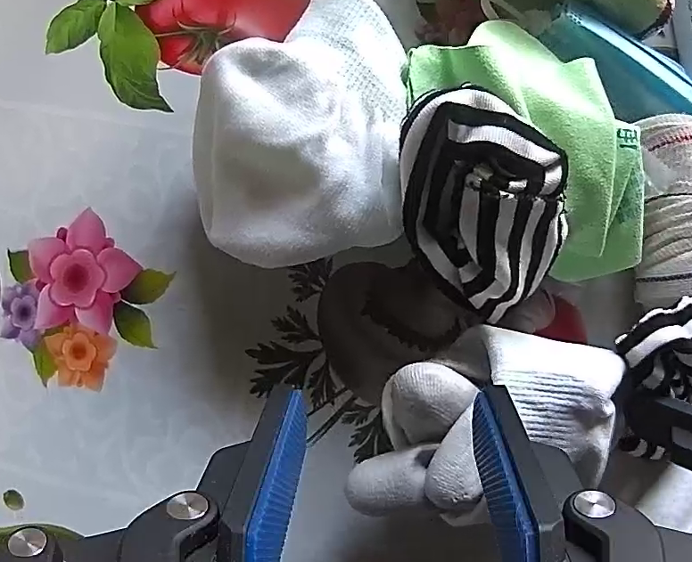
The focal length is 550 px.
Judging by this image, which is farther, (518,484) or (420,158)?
(420,158)

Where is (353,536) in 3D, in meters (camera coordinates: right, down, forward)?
(0.001, 0.085, 0.168)

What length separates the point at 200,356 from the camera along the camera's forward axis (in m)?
0.17

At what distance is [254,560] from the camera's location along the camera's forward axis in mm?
74

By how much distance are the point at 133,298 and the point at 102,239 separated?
0.075 ft

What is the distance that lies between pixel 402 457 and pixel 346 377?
40 mm

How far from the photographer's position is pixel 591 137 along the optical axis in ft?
0.54

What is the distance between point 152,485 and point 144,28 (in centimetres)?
16.2

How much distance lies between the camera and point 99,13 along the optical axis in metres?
0.18

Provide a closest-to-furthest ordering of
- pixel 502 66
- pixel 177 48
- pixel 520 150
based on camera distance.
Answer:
pixel 520 150 → pixel 502 66 → pixel 177 48

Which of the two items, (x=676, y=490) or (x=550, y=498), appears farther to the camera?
(x=676, y=490)

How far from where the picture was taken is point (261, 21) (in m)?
0.19

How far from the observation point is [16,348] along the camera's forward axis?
157 millimetres

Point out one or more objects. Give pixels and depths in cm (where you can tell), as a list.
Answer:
- white sock [291,146]: 14.1 cm
- pale grey sock [460,431]
- green cloth [567,119]: 16.5 cm

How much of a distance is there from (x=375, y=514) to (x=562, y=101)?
14.4 centimetres

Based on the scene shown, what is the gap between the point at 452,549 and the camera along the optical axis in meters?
0.17

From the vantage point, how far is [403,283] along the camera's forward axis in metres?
0.18

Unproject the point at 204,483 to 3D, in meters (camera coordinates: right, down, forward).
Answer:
(-0.025, 0.036, 0.090)
